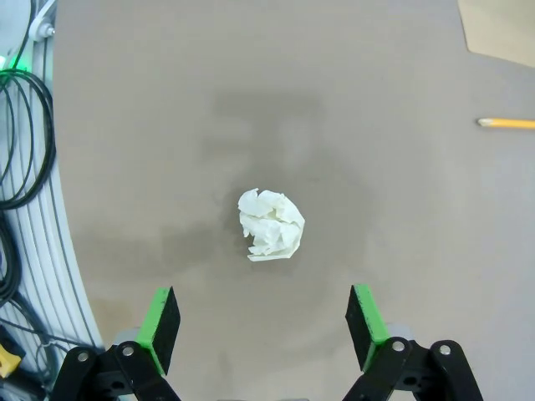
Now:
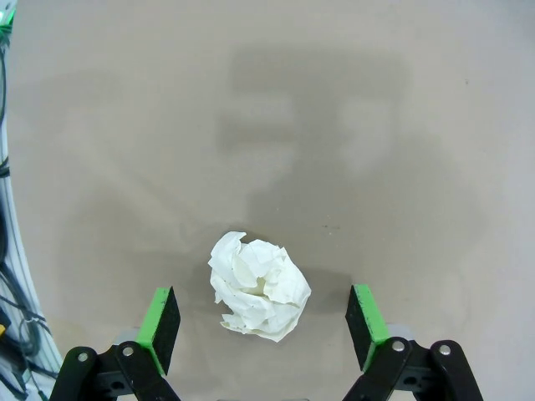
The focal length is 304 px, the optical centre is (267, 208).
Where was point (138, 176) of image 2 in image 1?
[179, 165]
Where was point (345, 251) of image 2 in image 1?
[321, 193]
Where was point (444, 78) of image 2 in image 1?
[364, 79]
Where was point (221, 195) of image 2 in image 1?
[238, 169]
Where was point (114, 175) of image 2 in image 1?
[161, 167]
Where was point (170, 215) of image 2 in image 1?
[204, 187]
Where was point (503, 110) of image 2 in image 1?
[408, 91]
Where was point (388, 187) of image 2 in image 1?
[340, 149]
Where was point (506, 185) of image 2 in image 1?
[420, 138]
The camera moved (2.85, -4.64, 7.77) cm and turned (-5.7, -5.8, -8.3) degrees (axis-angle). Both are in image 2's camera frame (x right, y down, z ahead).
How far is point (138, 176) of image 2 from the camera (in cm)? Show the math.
In image 1: (179, 165)
Lens distortion: too large to triangulate
Depth ≈ 14.5 cm
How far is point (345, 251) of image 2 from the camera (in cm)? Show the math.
In image 1: (321, 193)
Lens distortion: small
With the camera's turn undone = (321, 193) rotated by (5.7, 5.8, 8.3) degrees = (358, 172)
Parallax in y = 172 - 251 = -79 px
Pixels from centre = 172 - 208 = -36 px
Depth = (focal length × move down - pixels from centre × move ahead) / parallax = (304 × (-4.64) - (-36) × 7.77) / (-79) = (-1410.56 - (-279.72)) / (-79) = -1130.84 / (-79) = 14.3 cm
